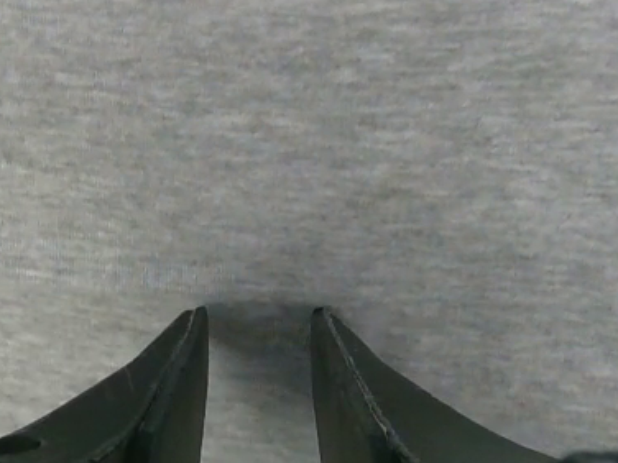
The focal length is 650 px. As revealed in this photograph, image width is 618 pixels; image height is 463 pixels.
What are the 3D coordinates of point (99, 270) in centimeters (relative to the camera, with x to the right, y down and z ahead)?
(-5.1, 0.9, 15.4)

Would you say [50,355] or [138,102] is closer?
[138,102]

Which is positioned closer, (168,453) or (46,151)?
(168,453)

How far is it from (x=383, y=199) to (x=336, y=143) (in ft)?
0.052

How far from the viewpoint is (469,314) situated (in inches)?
5.74

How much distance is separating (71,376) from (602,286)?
12.9cm

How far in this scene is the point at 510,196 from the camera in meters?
0.137

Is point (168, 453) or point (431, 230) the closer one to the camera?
point (168, 453)

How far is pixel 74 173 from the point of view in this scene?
14.7 cm

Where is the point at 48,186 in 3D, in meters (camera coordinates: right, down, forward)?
(-0.062, -0.011, 0.149)

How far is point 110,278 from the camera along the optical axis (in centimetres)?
15.4

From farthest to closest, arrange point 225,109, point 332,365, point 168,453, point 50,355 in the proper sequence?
point 50,355
point 225,109
point 332,365
point 168,453

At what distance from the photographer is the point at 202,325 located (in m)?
0.136

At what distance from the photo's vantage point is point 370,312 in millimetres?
149

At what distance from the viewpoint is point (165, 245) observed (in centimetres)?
15.0

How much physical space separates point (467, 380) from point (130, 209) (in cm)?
8.7

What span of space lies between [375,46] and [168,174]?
5.3cm

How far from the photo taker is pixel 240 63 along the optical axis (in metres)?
0.135

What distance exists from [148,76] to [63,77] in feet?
0.066

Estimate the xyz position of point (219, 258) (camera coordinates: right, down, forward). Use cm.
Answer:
(-2.1, 0.6, 14.9)

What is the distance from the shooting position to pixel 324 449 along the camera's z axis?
12.6 centimetres

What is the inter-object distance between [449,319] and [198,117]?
0.071m

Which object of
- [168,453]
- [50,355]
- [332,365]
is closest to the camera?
[168,453]
